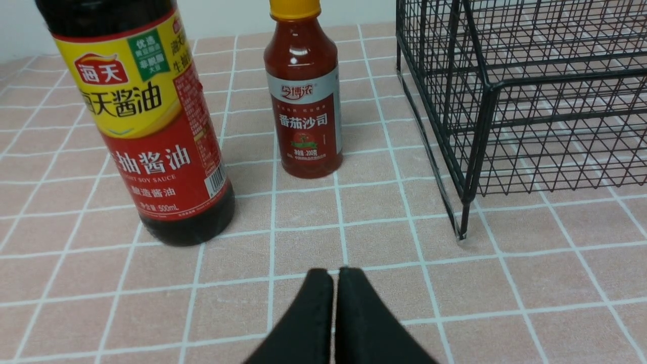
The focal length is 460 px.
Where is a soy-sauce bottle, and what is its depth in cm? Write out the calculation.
Location: (146, 131)
Endpoints: (99, 131), (199, 81)
Size in pixels = sqrt((199 - 99)**2 + (131 - 81)**2) = 112 px
True size ~ 5.9 cm
Depth = focal length * true size / size in pixels = 460 * 5.9 / 112 = 24.2 cm
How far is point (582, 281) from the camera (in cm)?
26.7
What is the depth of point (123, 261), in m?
0.30
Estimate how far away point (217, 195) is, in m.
0.29
